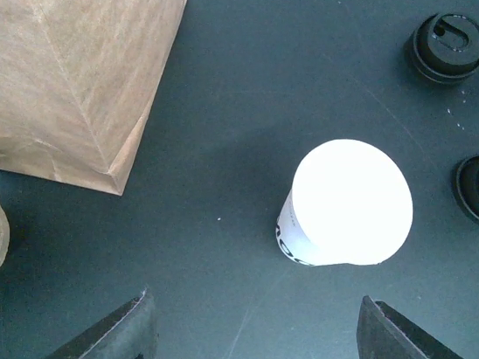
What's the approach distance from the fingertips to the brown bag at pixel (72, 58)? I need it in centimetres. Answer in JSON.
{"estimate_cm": 9.5}
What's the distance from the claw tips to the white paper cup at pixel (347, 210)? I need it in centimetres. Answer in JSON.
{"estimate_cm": 14.7}
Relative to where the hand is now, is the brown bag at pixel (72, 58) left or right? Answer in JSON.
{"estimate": "left"}
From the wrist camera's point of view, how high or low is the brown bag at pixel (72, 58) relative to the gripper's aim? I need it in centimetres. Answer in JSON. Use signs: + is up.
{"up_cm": 6.2}
